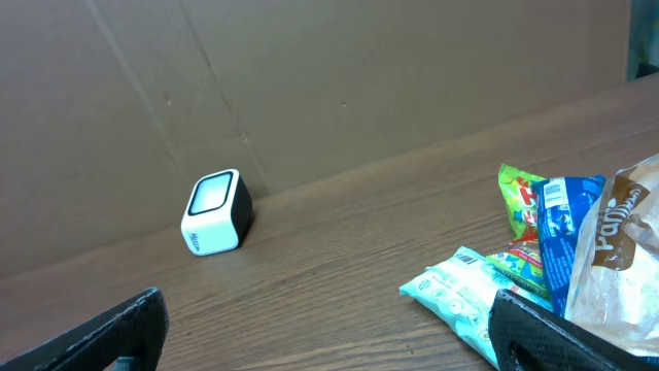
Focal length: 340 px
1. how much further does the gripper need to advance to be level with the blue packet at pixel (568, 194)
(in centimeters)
17.9 cm
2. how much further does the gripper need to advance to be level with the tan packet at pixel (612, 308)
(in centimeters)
4.9 cm
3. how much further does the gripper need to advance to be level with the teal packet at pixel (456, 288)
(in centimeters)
13.9 cm
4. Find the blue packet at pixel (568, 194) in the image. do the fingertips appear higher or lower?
Lower
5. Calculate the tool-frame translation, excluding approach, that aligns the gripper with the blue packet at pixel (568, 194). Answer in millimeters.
203 mm right, then 52 mm down
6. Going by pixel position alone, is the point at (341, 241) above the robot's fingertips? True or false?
True
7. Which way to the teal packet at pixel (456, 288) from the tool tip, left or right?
Right
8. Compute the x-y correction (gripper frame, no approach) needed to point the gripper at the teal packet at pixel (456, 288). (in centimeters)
10.5 cm right, then 11.7 cm down
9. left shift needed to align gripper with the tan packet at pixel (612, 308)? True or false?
False
